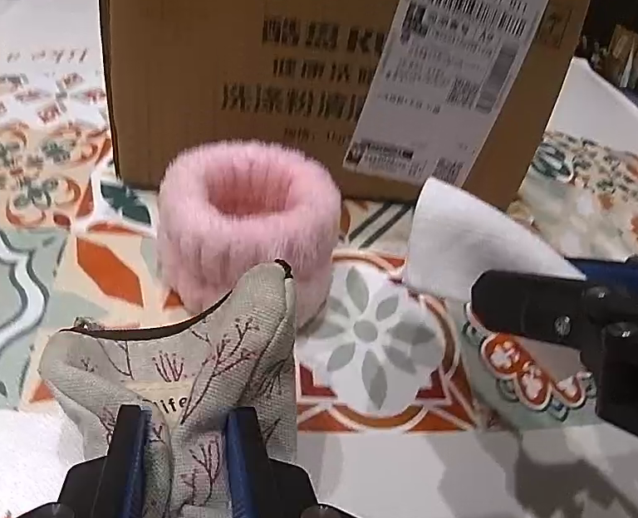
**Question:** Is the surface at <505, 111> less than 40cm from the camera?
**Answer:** Yep.

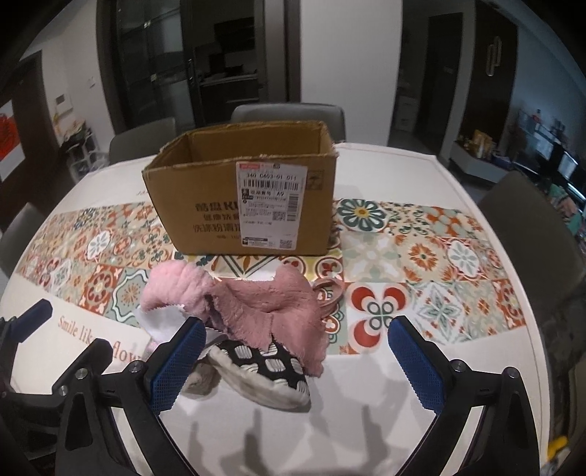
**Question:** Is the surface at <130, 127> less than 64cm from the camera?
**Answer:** Nope.

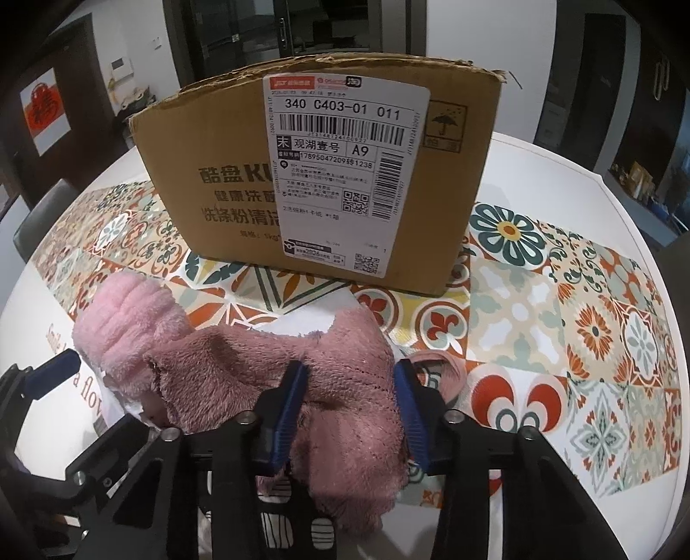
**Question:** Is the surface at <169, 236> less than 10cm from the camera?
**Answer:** Nope.

